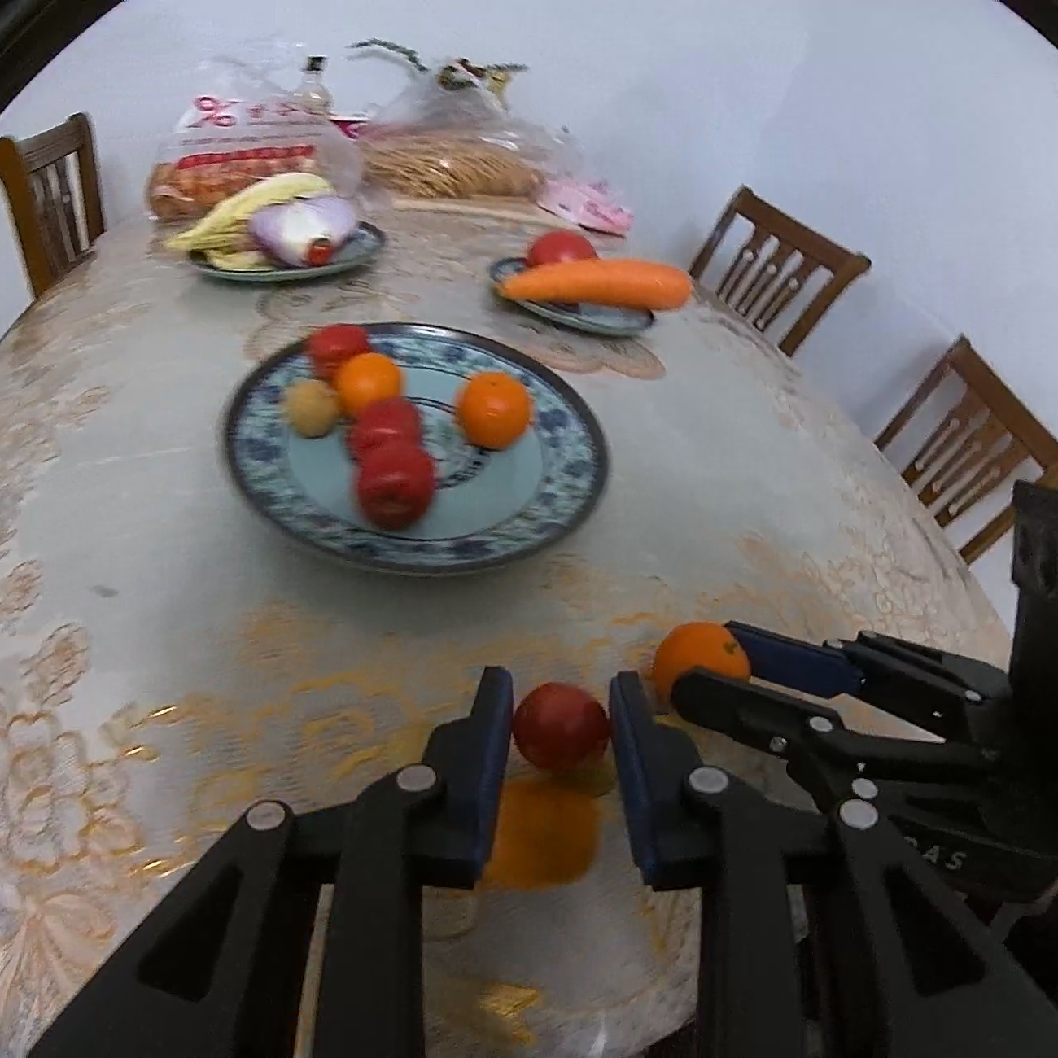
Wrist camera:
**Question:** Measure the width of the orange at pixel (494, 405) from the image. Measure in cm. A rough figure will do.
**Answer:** 3 cm

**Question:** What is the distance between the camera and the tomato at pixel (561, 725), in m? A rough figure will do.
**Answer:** 0.12 m

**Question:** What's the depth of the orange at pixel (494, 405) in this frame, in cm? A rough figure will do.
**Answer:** 21 cm

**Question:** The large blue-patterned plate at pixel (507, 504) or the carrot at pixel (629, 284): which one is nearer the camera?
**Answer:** the large blue-patterned plate

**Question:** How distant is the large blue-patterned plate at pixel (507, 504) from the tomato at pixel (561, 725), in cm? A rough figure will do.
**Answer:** 11 cm

